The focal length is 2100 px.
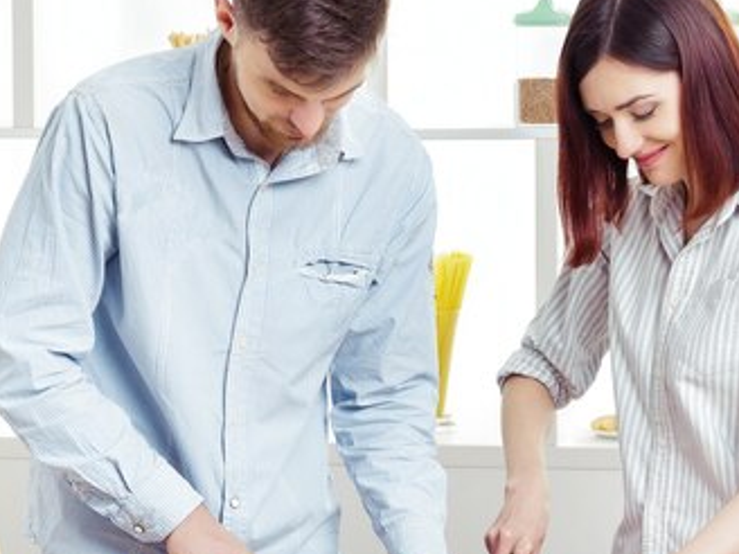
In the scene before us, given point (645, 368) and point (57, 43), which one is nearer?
point (645, 368)

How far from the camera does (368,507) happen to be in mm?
2703

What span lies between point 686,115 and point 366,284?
0.44 m

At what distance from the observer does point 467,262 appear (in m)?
3.83

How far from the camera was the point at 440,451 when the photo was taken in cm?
375

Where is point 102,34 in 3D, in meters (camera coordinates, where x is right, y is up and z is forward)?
(-0.54, 0.49, 4.21)

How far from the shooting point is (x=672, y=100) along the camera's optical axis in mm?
2502

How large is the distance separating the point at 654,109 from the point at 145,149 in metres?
0.61

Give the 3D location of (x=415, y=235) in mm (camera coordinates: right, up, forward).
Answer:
(59, 53, 2672)

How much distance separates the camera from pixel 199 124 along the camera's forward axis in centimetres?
251

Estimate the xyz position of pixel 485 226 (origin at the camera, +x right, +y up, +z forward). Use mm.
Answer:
(233, 102, 4242)

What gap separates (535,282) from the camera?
4067 mm

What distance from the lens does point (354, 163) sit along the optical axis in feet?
8.53

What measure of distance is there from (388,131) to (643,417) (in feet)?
1.57

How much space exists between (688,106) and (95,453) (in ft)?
2.65

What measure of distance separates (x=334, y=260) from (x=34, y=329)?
1.28ft

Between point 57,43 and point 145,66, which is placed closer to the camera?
point 145,66

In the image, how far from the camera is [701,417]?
2.54 m

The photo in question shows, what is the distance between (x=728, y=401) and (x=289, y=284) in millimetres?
548

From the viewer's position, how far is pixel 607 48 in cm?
251

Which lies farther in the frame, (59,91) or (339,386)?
(59,91)
